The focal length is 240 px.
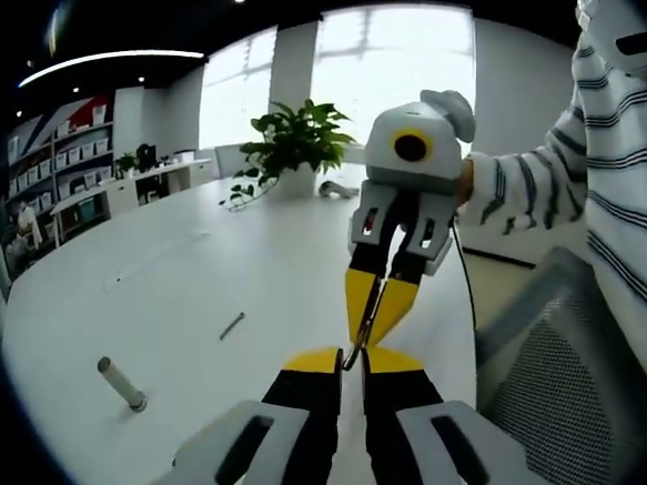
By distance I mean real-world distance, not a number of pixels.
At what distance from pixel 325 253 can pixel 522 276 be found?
7.426 feet

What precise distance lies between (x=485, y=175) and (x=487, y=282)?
1.919 meters

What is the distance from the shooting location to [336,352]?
0.107 metres

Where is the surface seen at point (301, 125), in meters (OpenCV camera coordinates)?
(-0.086, -0.413, 0.763)

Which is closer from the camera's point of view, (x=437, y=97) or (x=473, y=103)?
(x=437, y=97)

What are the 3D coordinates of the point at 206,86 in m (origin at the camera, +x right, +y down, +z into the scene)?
(-2.106, -2.687, 3.056)

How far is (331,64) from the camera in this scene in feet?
6.896

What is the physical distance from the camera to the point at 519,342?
188 millimetres

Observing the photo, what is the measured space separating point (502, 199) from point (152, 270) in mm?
573

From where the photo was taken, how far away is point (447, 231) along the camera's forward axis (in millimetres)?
156

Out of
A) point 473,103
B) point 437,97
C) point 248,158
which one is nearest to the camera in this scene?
point 437,97

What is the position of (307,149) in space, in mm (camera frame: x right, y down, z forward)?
(-57, -317, 759)

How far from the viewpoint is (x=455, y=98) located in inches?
5.25

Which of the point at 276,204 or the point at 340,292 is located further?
the point at 276,204

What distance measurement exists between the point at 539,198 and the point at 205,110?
4.413m

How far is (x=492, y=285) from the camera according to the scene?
1.585m

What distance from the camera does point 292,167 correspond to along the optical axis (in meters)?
0.734

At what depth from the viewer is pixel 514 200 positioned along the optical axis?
20.0 centimetres

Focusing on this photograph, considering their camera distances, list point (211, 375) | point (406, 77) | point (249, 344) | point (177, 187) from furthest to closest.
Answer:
point (177, 187) > point (406, 77) > point (249, 344) > point (211, 375)

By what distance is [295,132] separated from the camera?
0.765 meters

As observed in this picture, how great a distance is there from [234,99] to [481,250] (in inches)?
151.05

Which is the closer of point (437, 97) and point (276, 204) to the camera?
point (437, 97)

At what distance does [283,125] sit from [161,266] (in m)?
0.635
